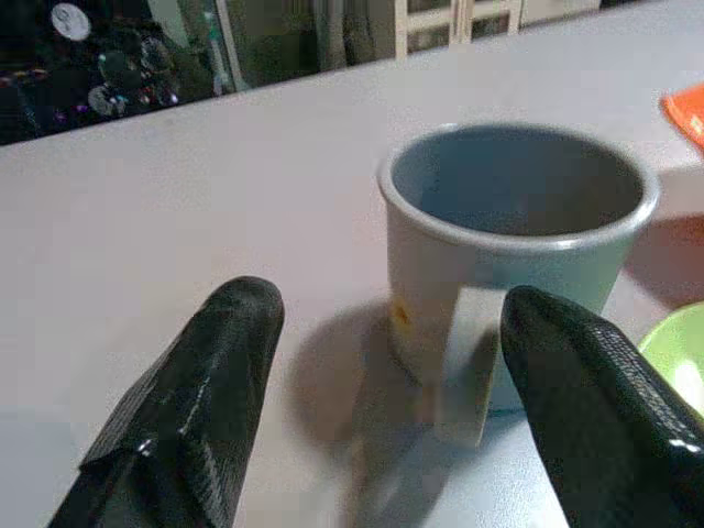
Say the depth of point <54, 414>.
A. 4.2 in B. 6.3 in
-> B
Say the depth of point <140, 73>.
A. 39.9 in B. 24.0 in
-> B
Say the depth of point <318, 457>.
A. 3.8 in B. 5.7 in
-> B
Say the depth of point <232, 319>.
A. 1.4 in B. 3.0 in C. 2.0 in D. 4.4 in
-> B
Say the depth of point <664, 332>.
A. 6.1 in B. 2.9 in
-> A
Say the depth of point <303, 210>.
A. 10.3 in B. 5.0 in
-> A
